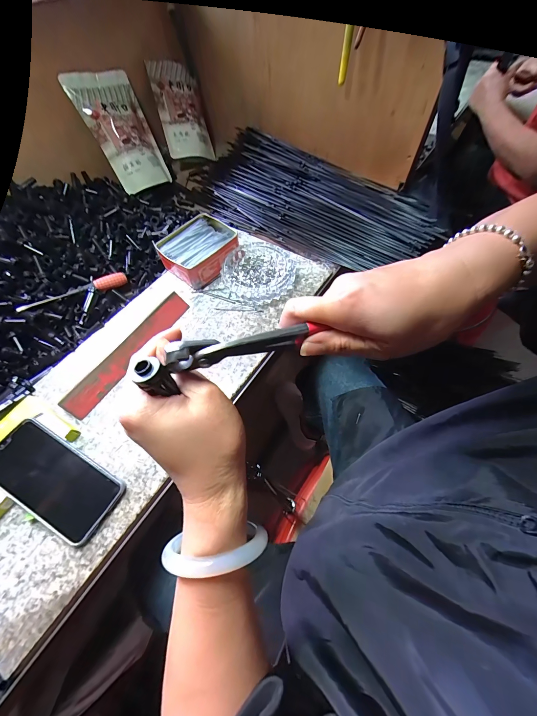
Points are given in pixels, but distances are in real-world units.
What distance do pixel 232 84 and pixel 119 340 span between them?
0.69 metres

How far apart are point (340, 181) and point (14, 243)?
64.3 centimetres

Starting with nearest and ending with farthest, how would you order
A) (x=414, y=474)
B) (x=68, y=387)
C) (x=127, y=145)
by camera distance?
(x=414, y=474)
(x=68, y=387)
(x=127, y=145)

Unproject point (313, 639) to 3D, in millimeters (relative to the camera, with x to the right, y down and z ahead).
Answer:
(35, 217, 216)

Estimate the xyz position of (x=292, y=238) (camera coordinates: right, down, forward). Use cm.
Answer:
(4.9, -24.1, 56.8)

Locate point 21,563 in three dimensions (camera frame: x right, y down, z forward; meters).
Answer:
(-0.273, 0.227, 0.311)

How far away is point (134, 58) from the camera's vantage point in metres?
0.64

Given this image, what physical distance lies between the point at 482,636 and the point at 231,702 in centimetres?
14.1

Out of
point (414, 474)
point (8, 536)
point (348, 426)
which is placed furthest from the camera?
point (348, 426)

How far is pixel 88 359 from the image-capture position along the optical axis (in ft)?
1.48

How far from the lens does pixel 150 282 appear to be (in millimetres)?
534

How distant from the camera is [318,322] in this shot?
18.8cm

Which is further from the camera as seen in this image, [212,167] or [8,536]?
[212,167]

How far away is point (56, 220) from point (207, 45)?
21.08 inches

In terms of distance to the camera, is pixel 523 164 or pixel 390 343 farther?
pixel 523 164

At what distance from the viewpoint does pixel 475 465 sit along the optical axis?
0.23m

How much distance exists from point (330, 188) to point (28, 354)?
660 millimetres

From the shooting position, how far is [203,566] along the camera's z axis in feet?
0.55

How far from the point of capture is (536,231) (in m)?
0.21

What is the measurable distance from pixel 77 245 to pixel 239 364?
1.329 feet

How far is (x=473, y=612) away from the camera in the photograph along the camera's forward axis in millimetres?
160

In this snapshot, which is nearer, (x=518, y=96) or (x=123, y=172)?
(x=123, y=172)

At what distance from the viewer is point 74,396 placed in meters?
0.38
